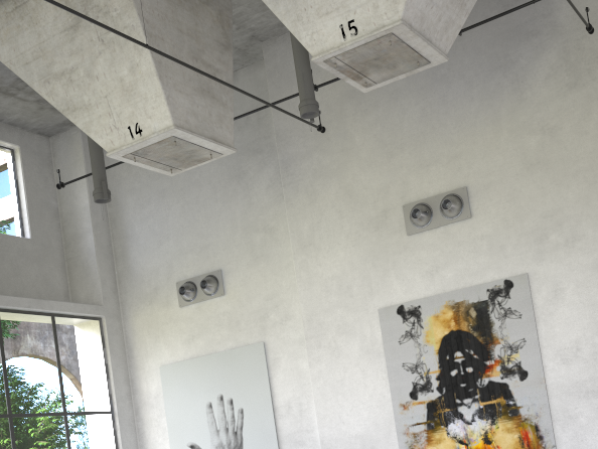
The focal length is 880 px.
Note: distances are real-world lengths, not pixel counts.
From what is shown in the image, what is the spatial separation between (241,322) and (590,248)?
20.1ft

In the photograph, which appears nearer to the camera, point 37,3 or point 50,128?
point 37,3

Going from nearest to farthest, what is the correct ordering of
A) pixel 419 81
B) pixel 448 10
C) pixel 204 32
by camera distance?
pixel 448 10 → pixel 204 32 → pixel 419 81

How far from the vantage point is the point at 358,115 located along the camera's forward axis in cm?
1406

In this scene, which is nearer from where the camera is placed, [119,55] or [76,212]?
[119,55]

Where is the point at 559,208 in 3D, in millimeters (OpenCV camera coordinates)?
(3521, -212, 12090)

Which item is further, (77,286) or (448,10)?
(77,286)

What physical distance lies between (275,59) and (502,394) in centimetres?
661

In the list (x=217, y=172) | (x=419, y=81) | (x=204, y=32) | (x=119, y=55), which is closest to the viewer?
(x=119, y=55)

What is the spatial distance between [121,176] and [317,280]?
5145 millimetres

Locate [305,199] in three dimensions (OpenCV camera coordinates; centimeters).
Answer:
(11, -37, 1435)

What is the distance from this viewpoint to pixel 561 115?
40.4 ft

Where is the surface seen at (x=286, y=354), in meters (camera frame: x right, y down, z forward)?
(-0.22, 2.15, 14.65)

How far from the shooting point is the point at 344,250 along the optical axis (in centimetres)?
1382

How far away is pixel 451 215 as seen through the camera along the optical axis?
42.1ft

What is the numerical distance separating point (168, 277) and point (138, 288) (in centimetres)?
75

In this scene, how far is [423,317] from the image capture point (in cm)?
1289

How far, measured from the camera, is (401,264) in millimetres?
13252

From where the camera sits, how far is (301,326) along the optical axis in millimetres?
14569

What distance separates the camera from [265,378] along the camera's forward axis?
48.4 ft

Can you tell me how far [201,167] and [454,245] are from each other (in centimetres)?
533

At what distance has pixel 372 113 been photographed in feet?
45.7

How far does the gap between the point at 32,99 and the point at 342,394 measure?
7.49 meters
